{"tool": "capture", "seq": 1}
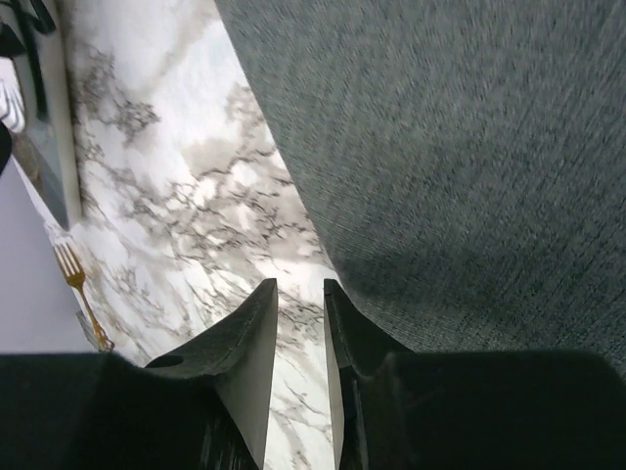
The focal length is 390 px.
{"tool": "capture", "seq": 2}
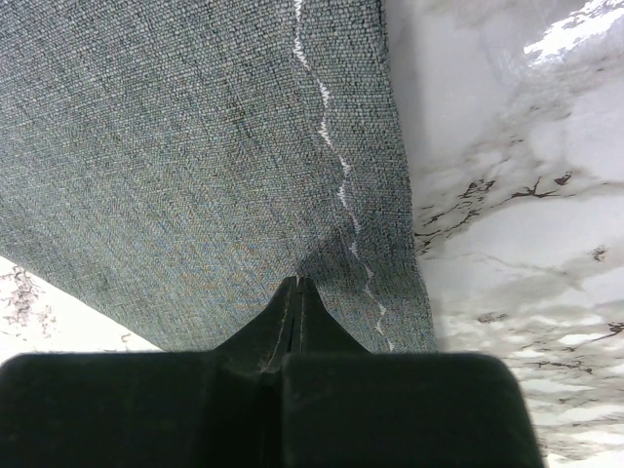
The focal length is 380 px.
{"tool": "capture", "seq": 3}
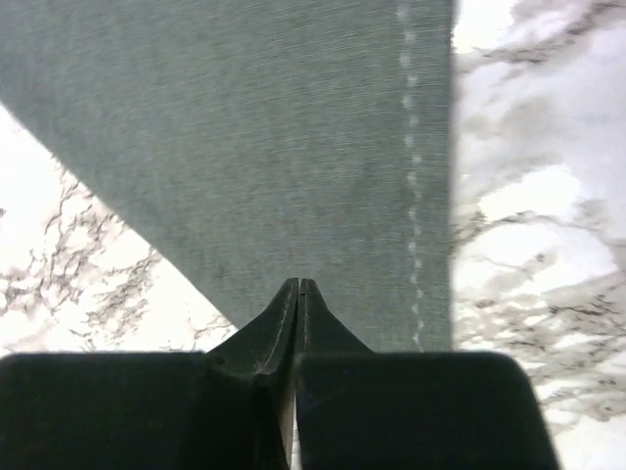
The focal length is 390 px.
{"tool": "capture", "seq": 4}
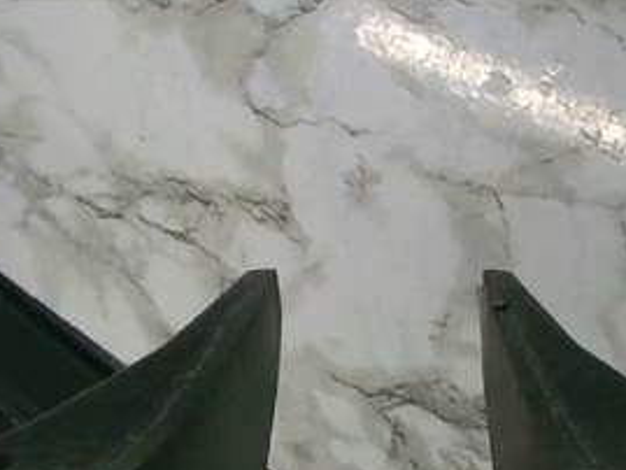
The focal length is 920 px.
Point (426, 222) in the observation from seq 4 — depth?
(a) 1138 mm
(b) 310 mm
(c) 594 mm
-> (b) 310 mm
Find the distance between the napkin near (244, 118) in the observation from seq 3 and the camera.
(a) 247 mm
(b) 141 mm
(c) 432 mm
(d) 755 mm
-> (a) 247 mm
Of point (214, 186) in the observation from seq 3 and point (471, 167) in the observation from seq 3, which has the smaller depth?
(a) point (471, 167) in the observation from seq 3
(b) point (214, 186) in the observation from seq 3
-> (a) point (471, 167) in the observation from seq 3
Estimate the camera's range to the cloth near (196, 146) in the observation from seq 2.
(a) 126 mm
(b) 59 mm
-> (a) 126 mm
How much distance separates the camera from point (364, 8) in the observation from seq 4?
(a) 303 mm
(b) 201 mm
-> (a) 303 mm
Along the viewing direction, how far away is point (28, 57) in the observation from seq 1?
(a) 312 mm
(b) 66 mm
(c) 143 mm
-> (a) 312 mm
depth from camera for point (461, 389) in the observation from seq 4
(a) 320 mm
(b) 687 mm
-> (a) 320 mm
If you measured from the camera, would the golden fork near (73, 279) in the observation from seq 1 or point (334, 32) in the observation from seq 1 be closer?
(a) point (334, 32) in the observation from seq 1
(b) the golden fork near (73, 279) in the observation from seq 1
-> (a) point (334, 32) in the observation from seq 1
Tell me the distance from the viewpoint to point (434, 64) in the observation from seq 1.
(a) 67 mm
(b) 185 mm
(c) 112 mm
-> (c) 112 mm
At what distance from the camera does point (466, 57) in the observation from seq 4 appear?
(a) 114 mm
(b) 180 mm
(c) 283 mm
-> (c) 283 mm
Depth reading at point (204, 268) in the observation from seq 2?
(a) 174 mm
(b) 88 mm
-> (a) 174 mm
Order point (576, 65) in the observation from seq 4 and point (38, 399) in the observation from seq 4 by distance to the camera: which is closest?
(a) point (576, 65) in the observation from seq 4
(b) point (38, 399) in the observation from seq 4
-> (a) point (576, 65) in the observation from seq 4
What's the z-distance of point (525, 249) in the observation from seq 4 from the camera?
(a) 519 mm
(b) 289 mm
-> (b) 289 mm
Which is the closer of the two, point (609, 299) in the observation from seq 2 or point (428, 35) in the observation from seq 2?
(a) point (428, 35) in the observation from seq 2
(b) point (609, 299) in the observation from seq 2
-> (a) point (428, 35) in the observation from seq 2
